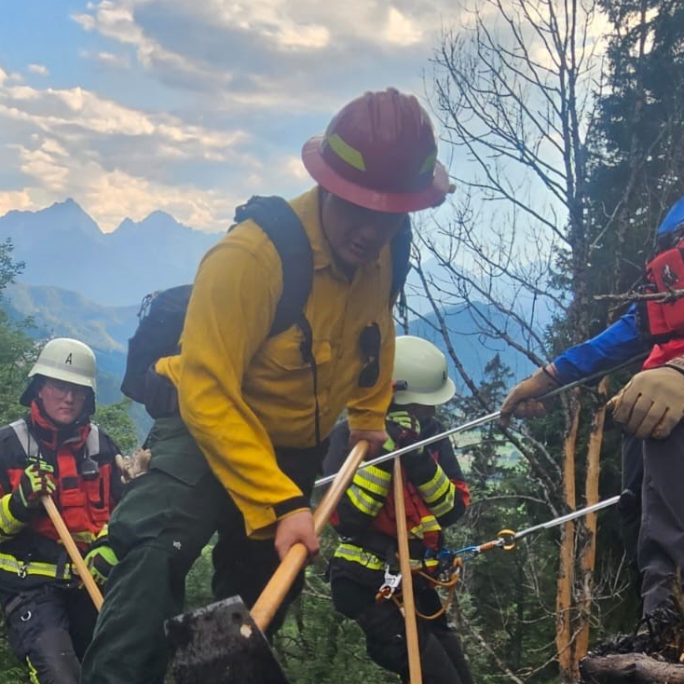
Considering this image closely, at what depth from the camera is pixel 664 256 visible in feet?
10.5

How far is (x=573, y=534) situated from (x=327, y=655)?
26.7ft

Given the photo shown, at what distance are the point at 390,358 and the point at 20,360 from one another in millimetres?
17180

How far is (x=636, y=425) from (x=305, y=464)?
1.28 m

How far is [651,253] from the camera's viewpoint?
28.9ft

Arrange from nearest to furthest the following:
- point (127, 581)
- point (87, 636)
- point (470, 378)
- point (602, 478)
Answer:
1. point (127, 581)
2. point (87, 636)
3. point (470, 378)
4. point (602, 478)

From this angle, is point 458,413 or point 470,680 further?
point 458,413

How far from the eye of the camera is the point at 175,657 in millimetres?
2054

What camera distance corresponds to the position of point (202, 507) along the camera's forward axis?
106 inches

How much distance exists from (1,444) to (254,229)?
3810 mm

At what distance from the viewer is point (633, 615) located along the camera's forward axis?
1053 cm

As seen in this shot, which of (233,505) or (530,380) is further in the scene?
(530,380)

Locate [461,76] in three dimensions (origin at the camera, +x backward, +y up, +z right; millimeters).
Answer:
(-10310, 3296, 1494)

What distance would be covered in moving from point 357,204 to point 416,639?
10.2ft

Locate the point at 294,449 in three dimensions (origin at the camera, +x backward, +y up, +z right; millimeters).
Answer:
(-3146, -429, -191)

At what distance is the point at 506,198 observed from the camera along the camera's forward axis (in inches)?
410

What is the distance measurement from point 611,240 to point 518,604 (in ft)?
27.6

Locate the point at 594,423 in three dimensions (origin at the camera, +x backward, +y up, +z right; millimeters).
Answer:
(-9157, -942, 2883)

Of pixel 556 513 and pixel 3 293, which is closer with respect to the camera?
pixel 556 513

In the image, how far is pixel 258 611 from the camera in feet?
7.42

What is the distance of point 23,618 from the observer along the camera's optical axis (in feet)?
16.7

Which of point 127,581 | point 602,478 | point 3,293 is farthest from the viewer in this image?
point 3,293

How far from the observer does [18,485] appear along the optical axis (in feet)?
17.4
